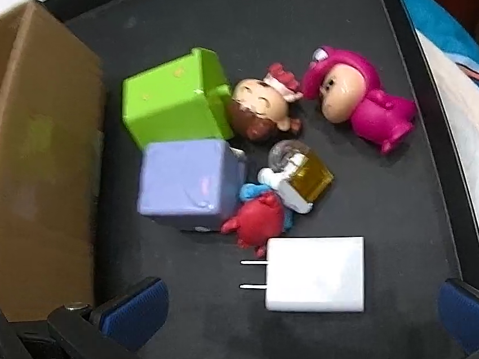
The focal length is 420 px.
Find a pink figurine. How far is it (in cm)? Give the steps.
Location: (341, 78)
Edges: (312, 58), (401, 139)
Apparent size = sqrt((401 - 312)^2 + (139 - 58)^2) = 120 px
Real size ≈ 6.5 cm
Distance = focal length * real size / apparent size = 420 * 6.5 / 120 = 22.8 cm
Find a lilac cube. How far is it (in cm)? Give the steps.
Location: (191, 182)
Edges: (140, 178), (240, 188)
Apparent size = sqrt((240 - 140)^2 + (188 - 178)^2) = 100 px
Real size ≈ 5.2 cm
Distance = focal length * real size / apparent size = 420 * 5.2 / 100 = 21.8 cm
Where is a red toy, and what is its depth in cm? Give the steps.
Location: (257, 220)
Edges: (241, 207), (277, 236)
Apparent size = sqrt((277 - 241)^2 + (236 - 207)^2) = 46 px
Real size ≈ 2.4 cm
Distance = focal length * real size / apparent size = 420 * 2.4 / 46 = 21.9 cm
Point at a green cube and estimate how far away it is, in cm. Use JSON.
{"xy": [176, 101], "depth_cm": 21.0}
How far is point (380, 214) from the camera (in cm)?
22.7
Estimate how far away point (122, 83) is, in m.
0.282
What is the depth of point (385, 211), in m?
0.227
